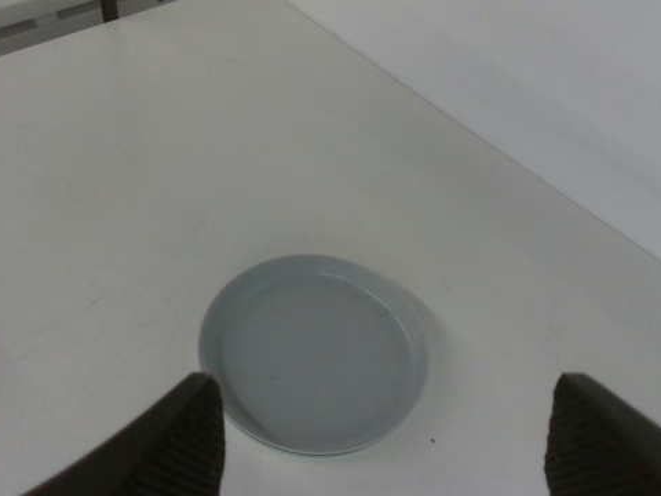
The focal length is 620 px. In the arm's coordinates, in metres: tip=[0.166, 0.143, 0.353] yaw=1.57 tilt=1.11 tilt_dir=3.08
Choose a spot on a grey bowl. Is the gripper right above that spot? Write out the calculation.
Grey bowl: at (313, 352)
Where the gripper would land: below the picture
Offset right in the picture ≈ 0.000 m
Offset up in the picture ≈ 0.235 m
Picture right, in the arm's axes = (cos(yaw), sin(yaw)) = (cos(1.57), sin(1.57)) = (0.001, 1.000)
Picture up, in the arm's axes = (-sin(yaw), cos(yaw)) = (-1.000, 0.001)
Move = offset right × picture right + offset up × picture up = 0.000 × (0.001, 1.000) + 0.235 × (-1.000, 0.001) = (-0.235, 0.000) m
New position = tip + move = (0.166, 0.143) + (-0.235, 0.000) = (-0.069, 0.143) m
Length of the move = √((-0.235)² + 0.000²) = 0.235 m
Lined up (within 0.02 m)? 0.235 ≥ 0.02, so no
